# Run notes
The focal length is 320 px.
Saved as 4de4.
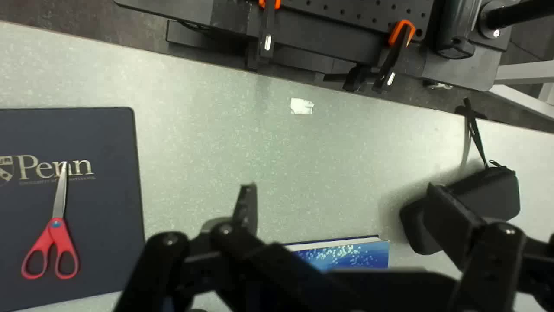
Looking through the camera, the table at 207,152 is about 513 millimetres away.
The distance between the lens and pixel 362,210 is 595 millimetres.
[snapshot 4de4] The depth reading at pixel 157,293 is 85 millimetres.
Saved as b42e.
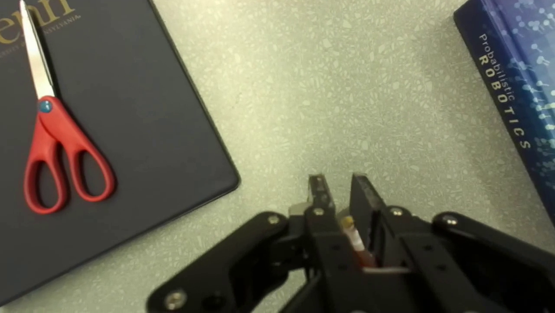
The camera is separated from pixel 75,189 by 268 millimetres.
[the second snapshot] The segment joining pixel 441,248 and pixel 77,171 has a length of 274 millimetres.
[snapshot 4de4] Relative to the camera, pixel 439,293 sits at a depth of 87 millimetres.
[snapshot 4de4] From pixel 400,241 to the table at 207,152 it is 410 millimetres.
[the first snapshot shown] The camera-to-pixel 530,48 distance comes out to 1763 millimetres.
